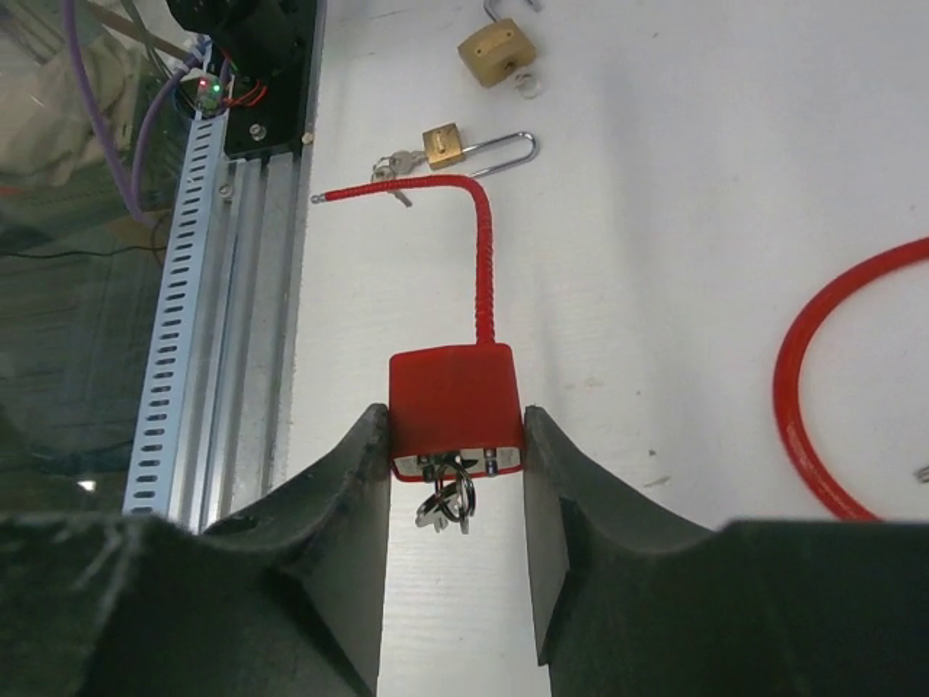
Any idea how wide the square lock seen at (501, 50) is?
4.7 cm.

